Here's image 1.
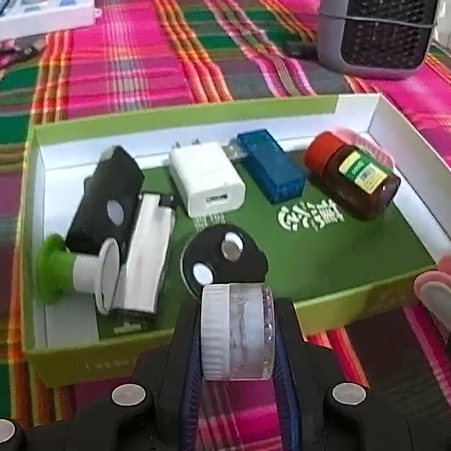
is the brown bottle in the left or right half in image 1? right
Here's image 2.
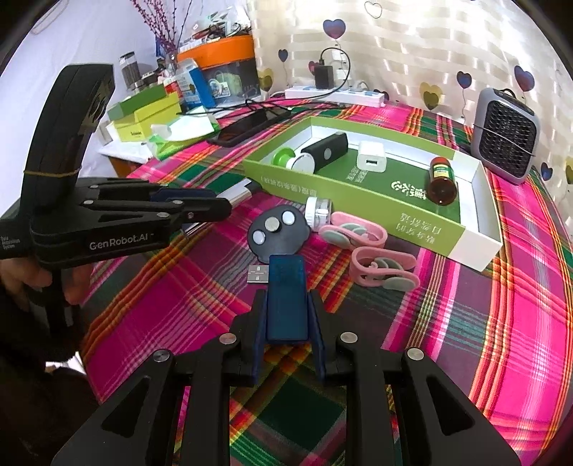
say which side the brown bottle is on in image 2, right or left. right
